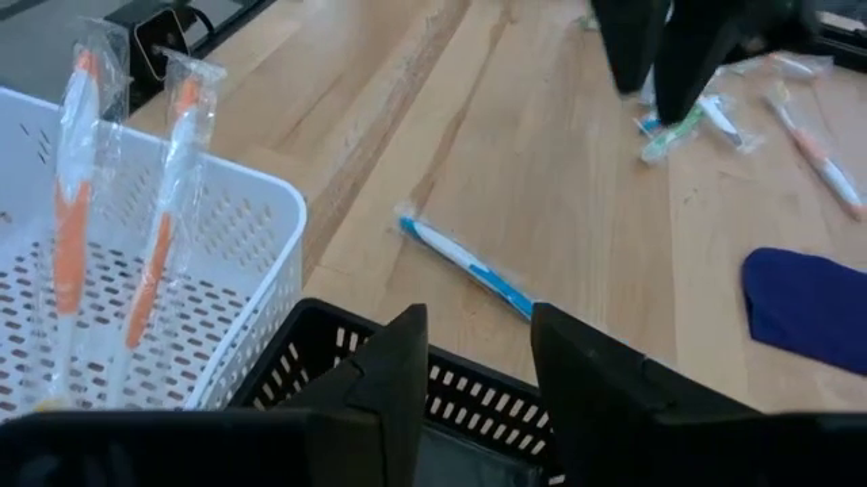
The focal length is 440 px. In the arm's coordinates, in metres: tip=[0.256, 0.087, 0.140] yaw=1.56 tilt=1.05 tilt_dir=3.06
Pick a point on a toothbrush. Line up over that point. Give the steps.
Toothbrush: pixel (413, 227)
Going straight down, the gripper lands at: (420, 460)
Offset right in the image ≈ -0.010 m
Offset up in the image ≈ 0.144 m
Image right, in the arm's axes = (cos(yaw), sin(yaw)) = (cos(1.56), sin(1.56)) = (0.011, 1.000)
Image up, in the arm's axes = (-sin(yaw), cos(yaw)) = (-1.000, 0.011)
Move = offset right × image right + offset up × image up = -0.010 × (0.011, 1.000) + 0.144 × (-1.000, 0.011) = (-0.144, -0.008) m
Goal = tip + move = (0.256, 0.087) + (-0.144, -0.008) = (0.112, 0.079) m
Length of the move = √((-0.144)² + (-0.008)²) = 0.144 m
Lined up before moving (within 0.02 m)? 0.144 ≥ 0.02, so no
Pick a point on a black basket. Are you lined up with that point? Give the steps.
Black basket: pixel (485, 413)
Going straight down, the gripper lands at: (420, 460)
Offset right in the image ≈ 0.029 m
Offset up in the image ≈ 0.016 m
Image right, in the arm's axes = (cos(yaw), sin(yaw)) = (cos(1.56), sin(1.56)) = (0.011, 1.000)
Image up, in the arm's axes = (-sin(yaw), cos(yaw)) = (-1.000, 0.011)
Move = offset right × image right + offset up × image up = 0.029 × (0.011, 1.000) + 0.016 × (-1.000, 0.011) = (-0.016, 0.029) m
Goal = tip + move = (0.256, 0.087) + (-0.016, 0.029) = (0.240, 0.116) m
Length of the move = √((-0.016)² + 0.029²) = 0.033 m
Lined up (within 0.02 m)? 0.033 ≥ 0.02, so no
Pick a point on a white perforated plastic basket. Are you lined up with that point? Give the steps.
White perforated plastic basket: pixel (239, 291)
Going straight down, the gripper lands at: (420, 460)
Offset right in the image ≈ -0.109 m
Offset up in the image ≈ 0.085 m
Image right, in the arm's axes = (cos(yaw), sin(yaw)) = (cos(1.56), sin(1.56)) = (0.011, 1.000)
Image up, in the arm's axes = (-sin(yaw), cos(yaw)) = (-1.000, 0.011)
Move = offset right × image right + offset up × image up = -0.109 × (0.011, 1.000) + 0.085 × (-1.000, 0.011) = (-0.086, -0.108) m
Goal = tip + move = (0.256, 0.087) + (-0.086, -0.108) = (0.170, -0.021) m
Length of the move = √((-0.086)² + (-0.108)²) = 0.138 m
Lined up (within 0.02 m)? 0.138 ≥ 0.02, so no
